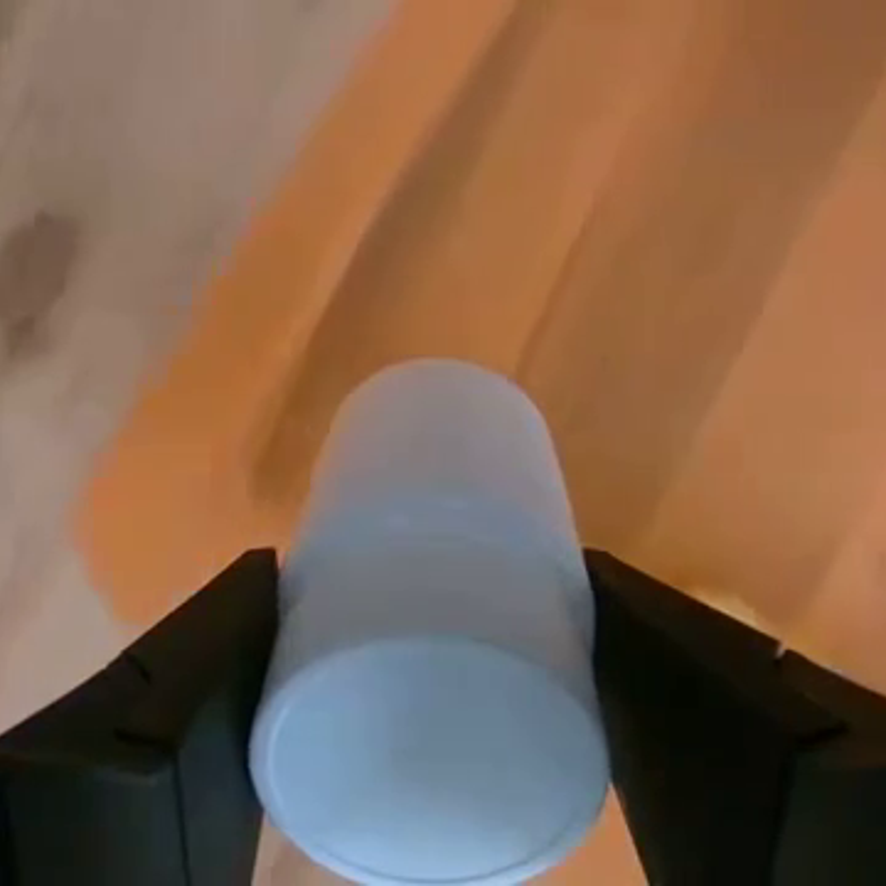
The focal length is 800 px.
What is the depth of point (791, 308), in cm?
17.6
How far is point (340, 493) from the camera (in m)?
0.099
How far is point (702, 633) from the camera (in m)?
0.078
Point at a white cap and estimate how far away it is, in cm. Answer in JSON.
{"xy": [429, 746], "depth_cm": 7.8}
